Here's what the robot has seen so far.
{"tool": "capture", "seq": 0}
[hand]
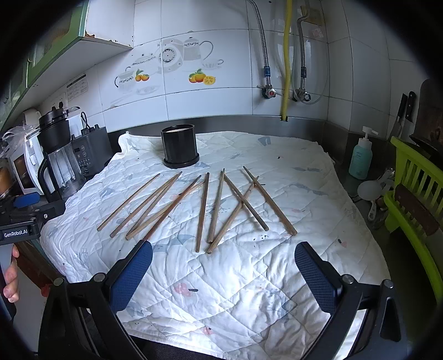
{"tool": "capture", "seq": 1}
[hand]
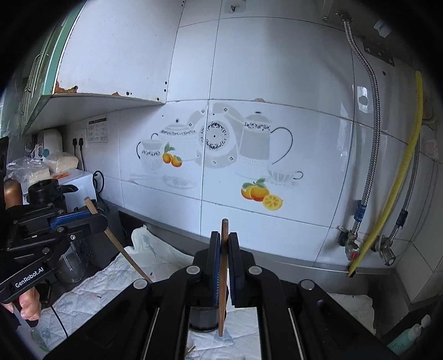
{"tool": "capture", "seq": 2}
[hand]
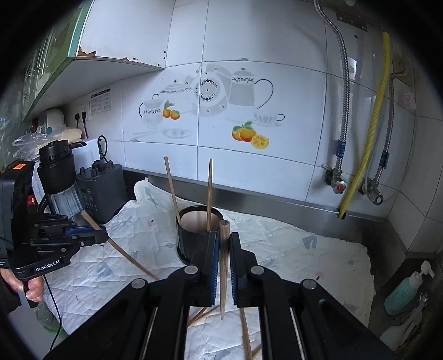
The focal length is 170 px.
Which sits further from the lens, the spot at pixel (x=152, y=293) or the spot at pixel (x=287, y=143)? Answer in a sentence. That's the spot at pixel (x=287, y=143).
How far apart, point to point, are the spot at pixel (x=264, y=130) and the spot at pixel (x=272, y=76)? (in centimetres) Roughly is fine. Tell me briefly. Looks like 15 centimetres.
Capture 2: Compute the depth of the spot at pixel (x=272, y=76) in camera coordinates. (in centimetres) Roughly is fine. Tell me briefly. 34 centimetres from the camera.
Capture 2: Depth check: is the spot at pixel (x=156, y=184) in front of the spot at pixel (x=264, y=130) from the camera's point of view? No
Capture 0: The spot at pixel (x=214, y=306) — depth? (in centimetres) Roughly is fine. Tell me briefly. 20 centimetres or so.
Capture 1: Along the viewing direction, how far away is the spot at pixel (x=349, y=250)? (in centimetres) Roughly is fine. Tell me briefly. Maybe 28 centimetres.
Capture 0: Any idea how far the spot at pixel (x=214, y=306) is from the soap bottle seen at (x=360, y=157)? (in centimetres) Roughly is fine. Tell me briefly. Best guess: 53 centimetres.
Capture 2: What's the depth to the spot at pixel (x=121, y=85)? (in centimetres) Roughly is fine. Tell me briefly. Roughly 46 centimetres from the viewpoint.
